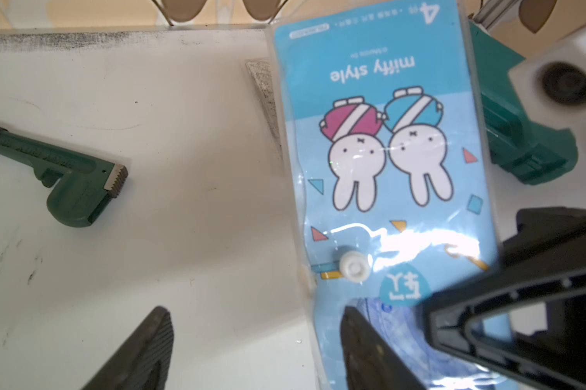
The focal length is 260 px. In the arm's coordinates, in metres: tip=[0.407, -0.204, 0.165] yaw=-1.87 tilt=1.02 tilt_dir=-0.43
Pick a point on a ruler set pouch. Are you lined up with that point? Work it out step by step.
Ruler set pouch: pixel (380, 113)
Where the gripper would land, going straight down: (219, 329)
Gap right in the image ≈ 0.048 m
Gap up in the image ≈ 0.073 m
Image right, in the arm's axes = (cos(yaw), sin(yaw)) = (cos(-1.87), sin(-1.87)) = (-0.295, -0.956)
Image up, in the arm's axes = (-sin(yaw), cos(yaw)) = (0.956, -0.295)
Move = gap right × image right + gap up × image up = 0.048 × (-0.295, -0.956) + 0.073 × (0.956, -0.295) = (0.056, -0.067) m
Goal = tip + move = (0.407, -0.204) + (0.056, -0.067) = (0.463, -0.271) m
Length of the move = √(0.056² + (-0.067)²) = 0.087 m
Lined up (within 0.02 m)? 0.087 ≥ 0.02, so no
